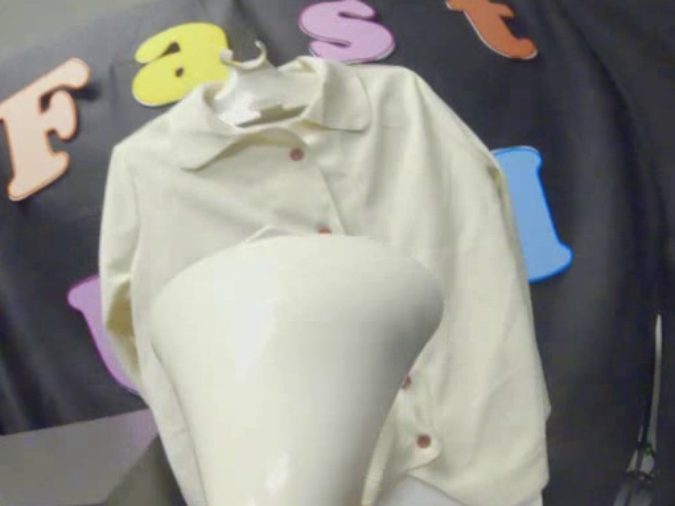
From where the camera stands, is pixel (201, 155) or pixel (295, 382) closer? Reply in plain English.
Between pixel (201, 155) and pixel (295, 382), the one closer to the camera is pixel (295, 382).
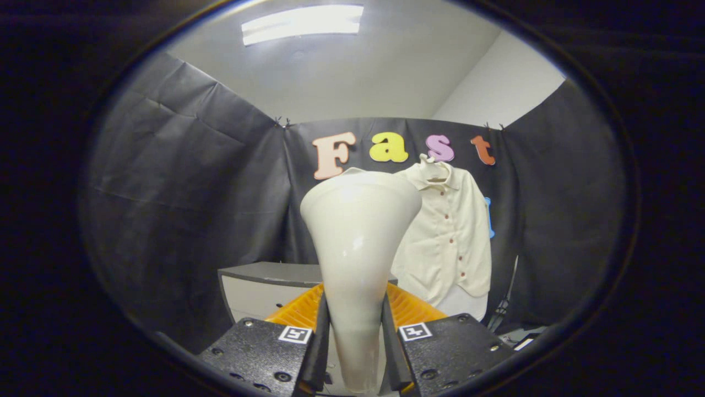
From where the camera stands, is pixel (450, 318) or pixel (267, 229) closer? Reply in plain English.
Between pixel (450, 318) and pixel (267, 229), the one closer to the camera is pixel (450, 318).
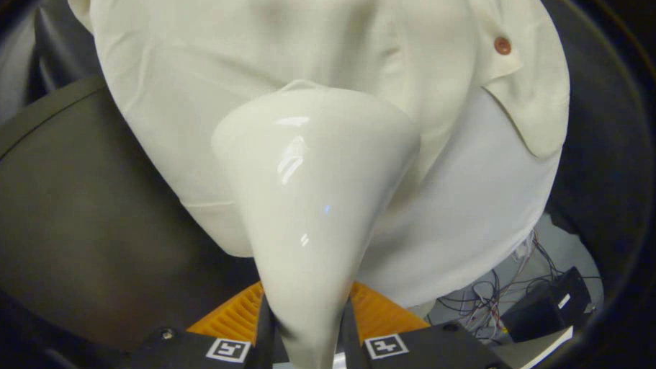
From where the camera stands, is pixel (309, 201) or pixel (466, 145) closer? Reply in plain English.
Between pixel (309, 201) and pixel (466, 145), the one closer to the camera is pixel (309, 201).
